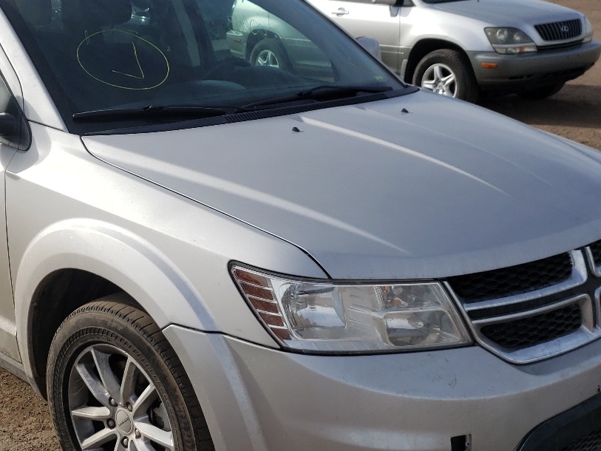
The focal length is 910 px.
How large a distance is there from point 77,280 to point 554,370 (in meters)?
1.47

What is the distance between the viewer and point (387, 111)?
11.3 feet

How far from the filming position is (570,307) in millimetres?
2584

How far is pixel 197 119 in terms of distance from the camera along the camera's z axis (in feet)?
10.3

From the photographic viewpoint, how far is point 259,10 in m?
3.96

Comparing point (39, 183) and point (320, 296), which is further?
point (39, 183)

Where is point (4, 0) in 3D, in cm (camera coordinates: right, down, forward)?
(-107, -81, 324)

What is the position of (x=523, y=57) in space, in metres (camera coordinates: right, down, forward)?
(2.26, -1.71, 9.57)

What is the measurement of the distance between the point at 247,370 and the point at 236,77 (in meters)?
1.51

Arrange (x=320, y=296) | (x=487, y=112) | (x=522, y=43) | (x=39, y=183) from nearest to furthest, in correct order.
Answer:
(x=320, y=296), (x=39, y=183), (x=487, y=112), (x=522, y=43)

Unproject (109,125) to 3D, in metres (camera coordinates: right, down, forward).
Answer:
(-0.63, -0.33, 3.00)

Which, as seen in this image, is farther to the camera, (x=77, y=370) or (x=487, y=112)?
(x=487, y=112)

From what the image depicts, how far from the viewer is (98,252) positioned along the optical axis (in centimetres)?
265

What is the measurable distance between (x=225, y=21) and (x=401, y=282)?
1.81 metres

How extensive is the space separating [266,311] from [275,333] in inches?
2.5

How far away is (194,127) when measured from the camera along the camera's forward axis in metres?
3.07

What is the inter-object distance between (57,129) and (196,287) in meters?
0.88

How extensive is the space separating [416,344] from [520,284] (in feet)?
1.18

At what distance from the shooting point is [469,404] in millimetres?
2273

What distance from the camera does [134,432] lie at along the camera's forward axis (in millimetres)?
2781

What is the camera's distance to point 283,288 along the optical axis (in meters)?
2.32

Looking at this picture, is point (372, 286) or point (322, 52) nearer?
point (372, 286)

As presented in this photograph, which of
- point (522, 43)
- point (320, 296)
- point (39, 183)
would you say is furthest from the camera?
point (522, 43)
